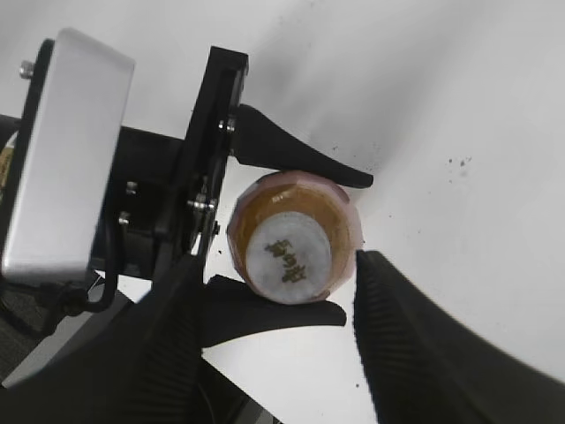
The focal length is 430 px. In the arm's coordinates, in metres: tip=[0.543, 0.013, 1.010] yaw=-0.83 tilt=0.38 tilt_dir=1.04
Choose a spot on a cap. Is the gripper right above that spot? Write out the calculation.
Cap: pixel (290, 250)
Where the gripper would land: (285, 272)
Error right in the image ~ 0.001 m
Error up in the image ~ 0.007 m
Image right, in the arm's axes = (cos(yaw), sin(yaw)) = (cos(-0.83), sin(-0.83)) = (0.675, -0.738)
Image up, in the arm's axes = (-sin(yaw), cos(yaw)) = (0.738, 0.675)
Move = error right * image right + error up * image up = 0.001 * (0.675, -0.738) + 0.007 * (0.738, 0.675) = (0.006, 0.004) m
New position = tip + move = (0.543, 0.013) + (0.006, 0.004) = (0.549, 0.017) m
Distance to move = sqrt(0.006**2 + 0.004**2) = 0.007 m
Lined up (within 0.02 m)? 0.007 < 0.02, so yes
